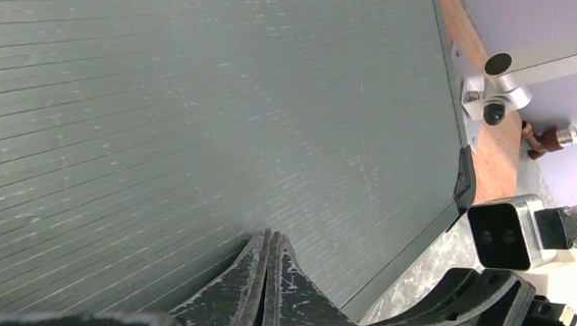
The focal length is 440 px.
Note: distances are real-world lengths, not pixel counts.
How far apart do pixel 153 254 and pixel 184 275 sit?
0.012 m

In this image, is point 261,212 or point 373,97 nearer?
point 261,212

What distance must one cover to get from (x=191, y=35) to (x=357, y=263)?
0.113 metres

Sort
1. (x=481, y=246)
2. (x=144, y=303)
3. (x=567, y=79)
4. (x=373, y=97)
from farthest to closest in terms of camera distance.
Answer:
1. (x=567, y=79)
2. (x=481, y=246)
3. (x=373, y=97)
4. (x=144, y=303)

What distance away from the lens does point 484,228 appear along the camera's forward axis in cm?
27.1

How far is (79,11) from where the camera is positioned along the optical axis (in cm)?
11.1

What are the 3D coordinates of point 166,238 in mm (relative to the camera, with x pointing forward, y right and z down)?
(120, -34, 21)

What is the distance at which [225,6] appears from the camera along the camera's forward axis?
15.0 centimetres

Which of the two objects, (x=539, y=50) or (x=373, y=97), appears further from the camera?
(x=539, y=50)

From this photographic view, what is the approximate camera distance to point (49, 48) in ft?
0.343

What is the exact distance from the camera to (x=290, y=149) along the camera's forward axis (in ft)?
0.540

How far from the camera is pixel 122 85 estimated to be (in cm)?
11.8

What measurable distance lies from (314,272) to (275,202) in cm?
3.3

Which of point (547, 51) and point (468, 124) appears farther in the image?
point (468, 124)

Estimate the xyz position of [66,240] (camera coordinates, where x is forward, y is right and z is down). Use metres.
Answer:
(0.100, -0.051, 0.018)

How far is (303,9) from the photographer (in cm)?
18.3

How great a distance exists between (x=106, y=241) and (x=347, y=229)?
4.11 inches

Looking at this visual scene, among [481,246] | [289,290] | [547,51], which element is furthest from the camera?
[547,51]

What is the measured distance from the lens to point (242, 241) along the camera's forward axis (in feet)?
0.461

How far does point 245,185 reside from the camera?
0.145 metres

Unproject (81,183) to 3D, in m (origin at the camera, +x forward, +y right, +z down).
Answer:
(0.105, -0.050, 0.005)

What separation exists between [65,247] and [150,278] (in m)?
0.024

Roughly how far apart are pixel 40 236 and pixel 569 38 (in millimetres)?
487
